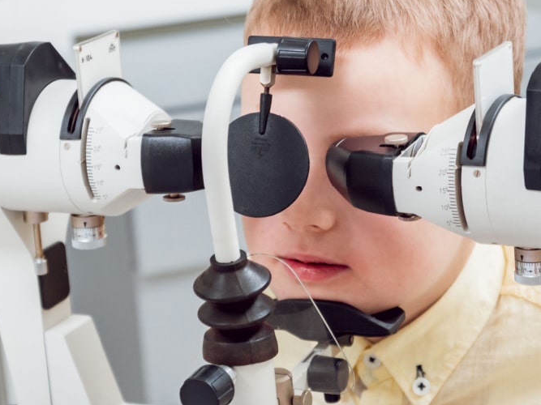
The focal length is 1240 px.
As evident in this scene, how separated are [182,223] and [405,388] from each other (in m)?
1.04

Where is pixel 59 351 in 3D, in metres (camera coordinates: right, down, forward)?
(-0.18, 0.13, 1.08)

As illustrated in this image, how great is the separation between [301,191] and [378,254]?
13cm

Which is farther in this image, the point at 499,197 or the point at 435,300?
the point at 435,300

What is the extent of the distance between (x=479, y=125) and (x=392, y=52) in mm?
234

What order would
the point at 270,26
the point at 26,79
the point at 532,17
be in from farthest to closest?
the point at 532,17
the point at 270,26
the point at 26,79

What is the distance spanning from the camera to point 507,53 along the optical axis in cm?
87

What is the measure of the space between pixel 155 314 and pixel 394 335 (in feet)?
3.47

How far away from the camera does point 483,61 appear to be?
0.84 meters

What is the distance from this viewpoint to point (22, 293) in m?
1.07

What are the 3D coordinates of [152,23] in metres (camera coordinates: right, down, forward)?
(-0.20, -0.30, 2.06)

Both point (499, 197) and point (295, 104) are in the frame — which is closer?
point (499, 197)

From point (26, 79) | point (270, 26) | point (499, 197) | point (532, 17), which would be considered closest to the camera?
point (499, 197)

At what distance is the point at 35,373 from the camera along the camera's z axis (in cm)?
109

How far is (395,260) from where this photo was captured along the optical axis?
1.09 m

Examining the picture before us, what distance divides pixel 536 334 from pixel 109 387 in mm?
399

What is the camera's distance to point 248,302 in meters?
0.90

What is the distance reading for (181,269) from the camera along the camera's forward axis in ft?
7.09

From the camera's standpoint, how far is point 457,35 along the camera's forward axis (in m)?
1.12

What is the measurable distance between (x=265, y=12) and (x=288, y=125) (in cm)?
24

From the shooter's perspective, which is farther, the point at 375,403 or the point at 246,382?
the point at 375,403

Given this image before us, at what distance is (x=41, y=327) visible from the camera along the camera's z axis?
1.08 m

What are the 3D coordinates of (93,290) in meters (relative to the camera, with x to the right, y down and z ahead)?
(-0.30, 0.15, 2.11)
